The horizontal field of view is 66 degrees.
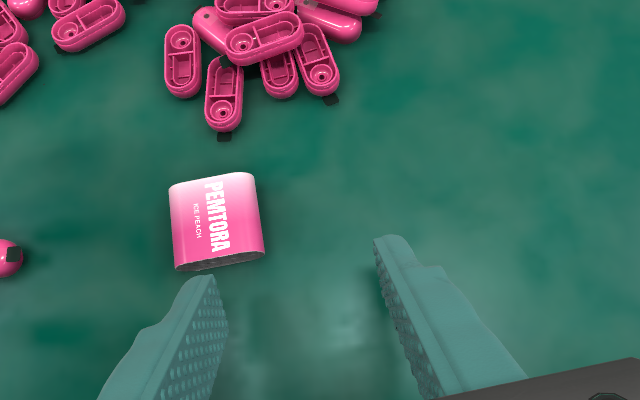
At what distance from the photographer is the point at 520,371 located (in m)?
0.09

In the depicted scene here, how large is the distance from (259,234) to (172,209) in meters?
0.04

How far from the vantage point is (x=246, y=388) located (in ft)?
0.70

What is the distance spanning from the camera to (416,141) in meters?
0.24

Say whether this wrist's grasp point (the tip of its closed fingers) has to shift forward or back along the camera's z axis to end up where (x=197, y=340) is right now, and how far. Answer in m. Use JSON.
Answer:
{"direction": "back", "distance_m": 0.037}

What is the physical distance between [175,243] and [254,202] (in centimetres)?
4.0

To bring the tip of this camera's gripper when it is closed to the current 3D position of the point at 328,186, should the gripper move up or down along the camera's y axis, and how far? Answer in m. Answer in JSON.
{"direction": "up", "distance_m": 0.038}

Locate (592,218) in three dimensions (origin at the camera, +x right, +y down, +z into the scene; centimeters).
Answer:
(12.4, 0.8, 22.5)

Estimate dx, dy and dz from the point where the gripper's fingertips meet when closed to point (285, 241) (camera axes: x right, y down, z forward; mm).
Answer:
(-9, -12, 50)

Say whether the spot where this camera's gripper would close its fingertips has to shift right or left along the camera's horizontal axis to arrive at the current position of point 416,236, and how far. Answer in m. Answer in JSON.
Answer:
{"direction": "right", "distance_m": 0.052}

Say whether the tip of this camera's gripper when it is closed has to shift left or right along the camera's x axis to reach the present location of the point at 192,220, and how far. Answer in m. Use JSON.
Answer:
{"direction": "left", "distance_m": 0.050}

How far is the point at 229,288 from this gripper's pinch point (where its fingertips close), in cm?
5.8

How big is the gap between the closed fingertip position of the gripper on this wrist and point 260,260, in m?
0.05

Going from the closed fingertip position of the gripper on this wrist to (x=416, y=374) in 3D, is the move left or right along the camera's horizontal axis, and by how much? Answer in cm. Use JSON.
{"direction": "right", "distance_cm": 3.2}

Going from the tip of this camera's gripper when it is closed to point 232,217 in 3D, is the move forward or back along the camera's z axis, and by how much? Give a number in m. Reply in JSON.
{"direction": "forward", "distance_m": 0.037}

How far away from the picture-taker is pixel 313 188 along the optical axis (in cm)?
24.0

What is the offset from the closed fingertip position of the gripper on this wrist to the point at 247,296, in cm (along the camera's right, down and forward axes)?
(-2.6, 1.3, 4.3)

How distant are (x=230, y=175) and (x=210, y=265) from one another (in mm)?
44

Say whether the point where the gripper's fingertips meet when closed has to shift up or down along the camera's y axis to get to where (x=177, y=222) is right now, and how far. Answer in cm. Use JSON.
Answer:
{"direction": "up", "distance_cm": 2.2}

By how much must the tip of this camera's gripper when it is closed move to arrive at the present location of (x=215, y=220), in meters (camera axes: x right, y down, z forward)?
(-0.039, -0.023, 0.037)
